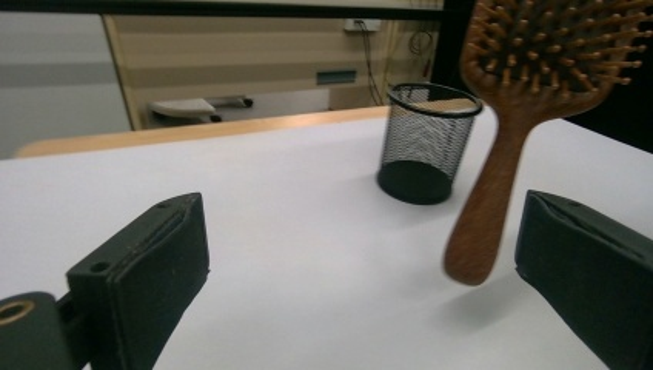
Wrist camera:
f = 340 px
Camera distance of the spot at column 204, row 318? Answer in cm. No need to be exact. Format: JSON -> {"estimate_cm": 21}
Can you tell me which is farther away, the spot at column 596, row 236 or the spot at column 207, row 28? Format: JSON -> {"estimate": "spot at column 207, row 28"}
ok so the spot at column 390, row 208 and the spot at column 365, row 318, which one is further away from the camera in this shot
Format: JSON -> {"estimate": "spot at column 390, row 208"}
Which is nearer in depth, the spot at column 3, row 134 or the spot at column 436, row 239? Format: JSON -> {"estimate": "spot at column 436, row 239"}
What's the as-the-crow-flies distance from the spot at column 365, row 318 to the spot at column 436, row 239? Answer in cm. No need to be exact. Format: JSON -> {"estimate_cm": 11}
